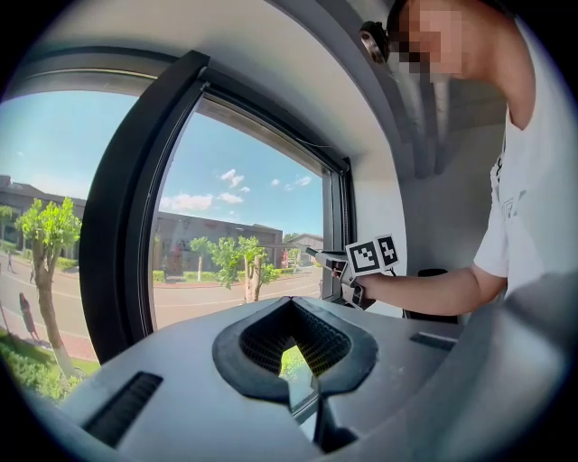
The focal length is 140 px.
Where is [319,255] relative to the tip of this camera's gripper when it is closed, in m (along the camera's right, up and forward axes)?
(0.075, -0.021, 0.256)

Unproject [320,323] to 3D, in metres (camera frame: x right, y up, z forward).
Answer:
(0.019, -0.057, 0.072)

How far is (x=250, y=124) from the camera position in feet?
1.405

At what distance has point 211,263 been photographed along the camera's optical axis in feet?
1.116

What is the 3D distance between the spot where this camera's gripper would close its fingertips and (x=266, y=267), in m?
0.378

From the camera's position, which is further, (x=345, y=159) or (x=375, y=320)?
(x=345, y=159)

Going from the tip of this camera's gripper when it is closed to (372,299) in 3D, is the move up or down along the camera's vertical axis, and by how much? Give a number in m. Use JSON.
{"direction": "down", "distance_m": 0.112}

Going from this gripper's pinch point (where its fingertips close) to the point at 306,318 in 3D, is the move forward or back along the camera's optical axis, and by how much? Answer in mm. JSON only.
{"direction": "back", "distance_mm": 25}

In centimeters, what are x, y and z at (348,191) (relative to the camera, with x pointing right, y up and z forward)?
(35.5, 22.3, 76.7)

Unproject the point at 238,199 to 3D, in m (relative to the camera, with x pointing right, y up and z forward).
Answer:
(-0.158, 0.092, 0.414)

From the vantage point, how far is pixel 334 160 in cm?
68.3

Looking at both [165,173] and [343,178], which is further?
[343,178]

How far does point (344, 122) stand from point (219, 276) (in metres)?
0.820

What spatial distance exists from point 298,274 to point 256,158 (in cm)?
49.7

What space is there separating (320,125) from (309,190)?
1.115ft

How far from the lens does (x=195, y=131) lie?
12.11 inches

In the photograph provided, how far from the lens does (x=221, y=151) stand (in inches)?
14.54

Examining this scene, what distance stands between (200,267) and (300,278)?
406mm

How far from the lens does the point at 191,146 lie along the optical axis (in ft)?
0.998

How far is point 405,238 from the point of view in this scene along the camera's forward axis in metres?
0.531

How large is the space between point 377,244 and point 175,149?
516 mm

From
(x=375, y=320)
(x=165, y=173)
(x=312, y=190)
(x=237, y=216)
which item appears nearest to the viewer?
(x=375, y=320)

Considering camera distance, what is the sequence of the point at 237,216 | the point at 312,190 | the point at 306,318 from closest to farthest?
the point at 306,318 < the point at 237,216 < the point at 312,190

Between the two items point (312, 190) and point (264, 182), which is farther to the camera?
point (312, 190)

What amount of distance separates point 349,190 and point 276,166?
481 mm

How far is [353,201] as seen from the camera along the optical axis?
2.475ft

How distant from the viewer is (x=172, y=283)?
0.265 meters
